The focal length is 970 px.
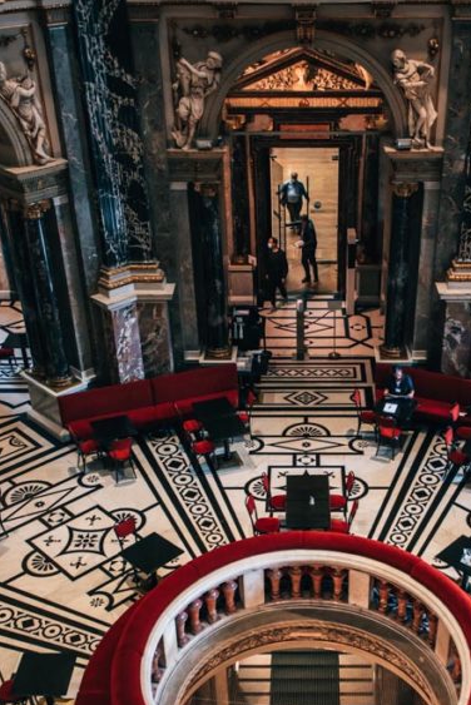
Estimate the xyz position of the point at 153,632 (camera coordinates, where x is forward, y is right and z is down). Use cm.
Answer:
(1039, -90, 307)

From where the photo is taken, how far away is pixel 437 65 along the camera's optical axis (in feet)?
48.5

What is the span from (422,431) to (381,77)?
548cm

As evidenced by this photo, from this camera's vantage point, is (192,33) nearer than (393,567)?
No

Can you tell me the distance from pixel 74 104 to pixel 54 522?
6082 mm

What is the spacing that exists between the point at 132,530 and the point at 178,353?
16.2 feet

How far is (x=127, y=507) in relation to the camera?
13.8 meters

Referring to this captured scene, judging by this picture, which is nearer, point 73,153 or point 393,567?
point 393,567

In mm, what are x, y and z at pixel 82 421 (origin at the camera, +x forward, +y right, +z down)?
(15280, -2392, 1093)

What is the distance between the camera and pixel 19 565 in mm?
12717

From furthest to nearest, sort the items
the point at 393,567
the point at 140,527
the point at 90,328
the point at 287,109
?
the point at 287,109 → the point at 90,328 → the point at 140,527 → the point at 393,567

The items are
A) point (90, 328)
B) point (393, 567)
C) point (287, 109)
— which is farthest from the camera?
point (287, 109)

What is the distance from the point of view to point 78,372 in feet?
52.7

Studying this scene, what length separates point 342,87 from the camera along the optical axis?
18.9 m

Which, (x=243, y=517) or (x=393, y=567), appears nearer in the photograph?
(x=393, y=567)

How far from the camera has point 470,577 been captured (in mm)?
11900

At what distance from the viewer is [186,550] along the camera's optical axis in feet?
41.8

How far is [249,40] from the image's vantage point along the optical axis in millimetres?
14886

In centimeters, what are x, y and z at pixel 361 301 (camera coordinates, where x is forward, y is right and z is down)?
(2009, 261, -105)

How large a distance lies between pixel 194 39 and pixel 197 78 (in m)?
0.53

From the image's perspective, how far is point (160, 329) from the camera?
53.2 feet

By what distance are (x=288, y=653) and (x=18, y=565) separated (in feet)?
12.3

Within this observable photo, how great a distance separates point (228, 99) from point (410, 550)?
33.1 feet
